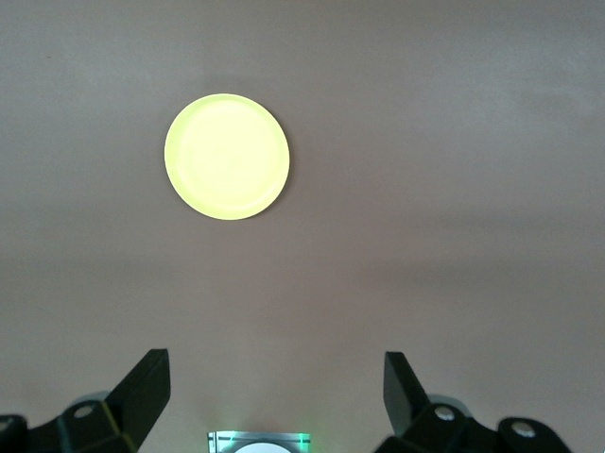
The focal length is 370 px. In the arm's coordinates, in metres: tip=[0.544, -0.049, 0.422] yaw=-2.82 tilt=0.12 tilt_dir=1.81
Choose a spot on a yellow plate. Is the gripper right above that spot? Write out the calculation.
Yellow plate: pixel (225, 151)
Spot straight below the gripper: (297, 202)
Gap right in the image ≈ -0.108 m
Gap up in the image ≈ 0.081 m
Image right, in the arm's axes = (cos(yaw), sin(yaw)) = (cos(-2.82), sin(-2.82)) = (-0.949, -0.316)
Image up, in the arm's axes = (-sin(yaw), cos(yaw)) = (0.316, -0.949)
Move = gap right × image right + gap up × image up = -0.108 × (-0.949, -0.316) + 0.081 × (0.316, -0.949) = (0.128, -0.043) m
Target = tip + move = (0.544, -0.049) + (0.128, -0.043) = (0.672, -0.092) m
Distance to move = √(0.128² + (-0.043)²) = 0.135 m
Lined up (within 0.02 m)? 0.135 ≥ 0.02, so no
